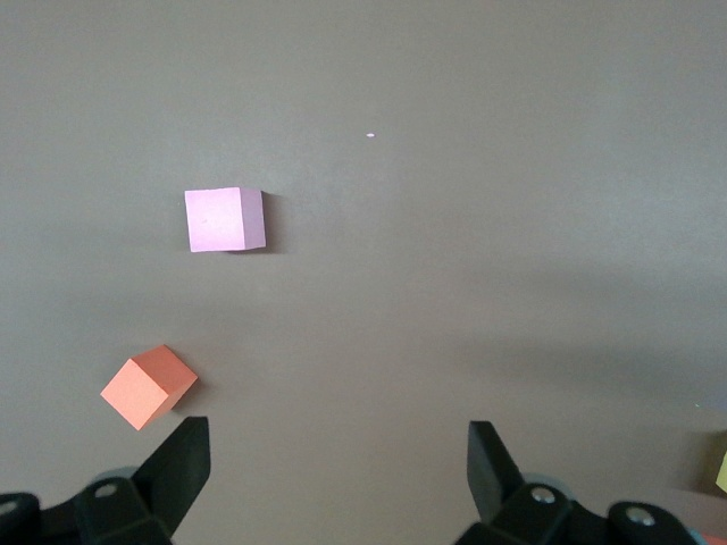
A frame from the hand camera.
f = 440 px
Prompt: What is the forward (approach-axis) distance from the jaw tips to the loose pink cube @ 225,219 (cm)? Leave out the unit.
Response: 28.8

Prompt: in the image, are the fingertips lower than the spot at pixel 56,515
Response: no

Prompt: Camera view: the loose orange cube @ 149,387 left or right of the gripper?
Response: left

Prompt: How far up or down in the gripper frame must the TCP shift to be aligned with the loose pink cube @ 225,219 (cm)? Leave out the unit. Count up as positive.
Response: 9.5

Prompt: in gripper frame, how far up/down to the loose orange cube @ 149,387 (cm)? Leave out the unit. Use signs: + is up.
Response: -8.4

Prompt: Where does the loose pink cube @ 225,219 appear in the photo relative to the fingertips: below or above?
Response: above

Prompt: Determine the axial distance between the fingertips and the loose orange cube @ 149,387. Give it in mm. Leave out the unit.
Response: 303

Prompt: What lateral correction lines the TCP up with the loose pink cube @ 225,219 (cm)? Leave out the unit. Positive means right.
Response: -13.3

